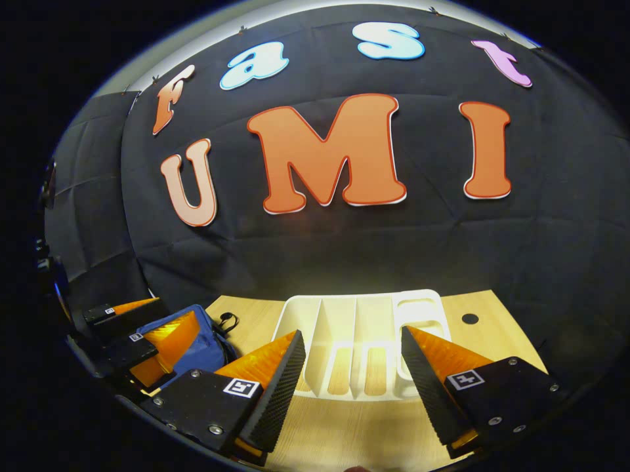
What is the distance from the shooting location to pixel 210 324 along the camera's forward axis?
1.663 ft

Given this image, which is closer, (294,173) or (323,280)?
(294,173)

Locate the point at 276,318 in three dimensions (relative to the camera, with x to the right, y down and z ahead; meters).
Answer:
(-0.140, 0.319, 0.666)

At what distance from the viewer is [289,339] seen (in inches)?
5.30

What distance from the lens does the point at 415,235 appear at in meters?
0.482

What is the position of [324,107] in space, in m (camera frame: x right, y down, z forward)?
(0.010, -0.342, 0.407)

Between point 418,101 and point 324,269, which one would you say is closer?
point 418,101

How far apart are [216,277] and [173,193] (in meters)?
0.407

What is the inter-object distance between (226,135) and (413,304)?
67.7 centimetres

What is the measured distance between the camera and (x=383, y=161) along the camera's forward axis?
1.373 feet

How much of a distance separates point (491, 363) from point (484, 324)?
57.3 cm

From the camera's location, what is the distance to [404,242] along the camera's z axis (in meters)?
0.500

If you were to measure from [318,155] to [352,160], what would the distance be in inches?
3.06

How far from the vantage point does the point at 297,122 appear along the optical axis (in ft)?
1.406

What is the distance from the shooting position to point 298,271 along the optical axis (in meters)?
0.633

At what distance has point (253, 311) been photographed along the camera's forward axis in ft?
2.365

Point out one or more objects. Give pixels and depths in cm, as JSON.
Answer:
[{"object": "white bookshelf", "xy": [359, 345], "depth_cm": 46.8}, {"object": "blue schoolbag", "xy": [200, 341], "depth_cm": 45.6}]
